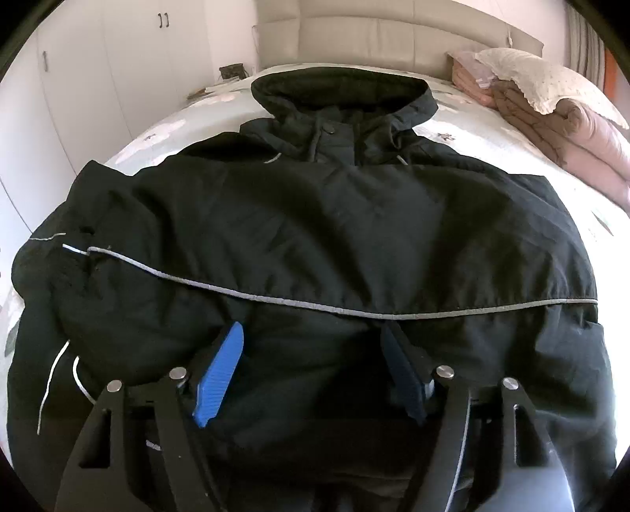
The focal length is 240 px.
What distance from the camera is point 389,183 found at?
0.500ft

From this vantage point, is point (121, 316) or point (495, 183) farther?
point (495, 183)

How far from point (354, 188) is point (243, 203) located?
7.2 cm

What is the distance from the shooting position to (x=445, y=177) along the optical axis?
152 millimetres

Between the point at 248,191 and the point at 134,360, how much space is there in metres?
0.13

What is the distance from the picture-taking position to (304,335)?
0.10m

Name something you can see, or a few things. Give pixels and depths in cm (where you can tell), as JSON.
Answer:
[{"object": "large black hooded jacket", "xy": [315, 236], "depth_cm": 13.1}, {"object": "white quilted bed", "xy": [158, 130], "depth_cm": 42.6}, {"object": "cream pillow", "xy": [539, 77]}]

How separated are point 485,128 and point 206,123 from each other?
63.9 cm

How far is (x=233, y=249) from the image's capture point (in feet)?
0.42

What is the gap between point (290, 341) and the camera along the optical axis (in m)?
0.10

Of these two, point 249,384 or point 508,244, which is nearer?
point 249,384

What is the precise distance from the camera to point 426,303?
10.9 centimetres

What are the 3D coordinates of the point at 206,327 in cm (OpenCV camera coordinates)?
(-5.4, 3.3, 10.9)

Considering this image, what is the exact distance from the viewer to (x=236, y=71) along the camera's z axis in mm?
1271

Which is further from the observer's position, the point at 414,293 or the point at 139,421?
the point at 414,293

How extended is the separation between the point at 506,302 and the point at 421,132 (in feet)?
1.15

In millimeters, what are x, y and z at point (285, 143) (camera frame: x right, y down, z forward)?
(-29, -116, 219)

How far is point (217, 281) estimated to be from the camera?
0.387ft
